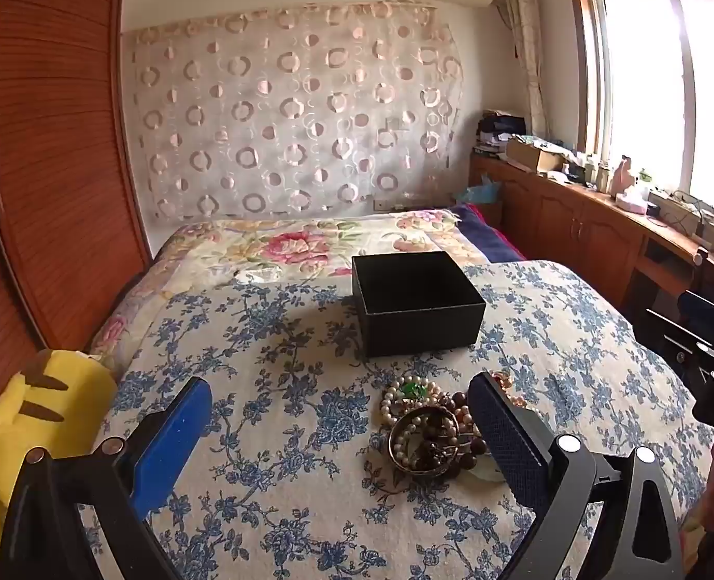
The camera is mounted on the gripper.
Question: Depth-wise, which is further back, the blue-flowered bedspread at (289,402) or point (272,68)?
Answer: My answer is point (272,68).

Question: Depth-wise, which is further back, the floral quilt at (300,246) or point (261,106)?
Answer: My answer is point (261,106).

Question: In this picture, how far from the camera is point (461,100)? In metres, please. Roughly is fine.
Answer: Estimated at 1.93m.

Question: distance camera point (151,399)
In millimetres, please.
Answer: The depth is 267mm.

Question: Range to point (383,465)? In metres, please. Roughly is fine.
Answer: Roughly 0.22m.

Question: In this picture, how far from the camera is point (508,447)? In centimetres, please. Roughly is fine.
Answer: I'd say 8cm.

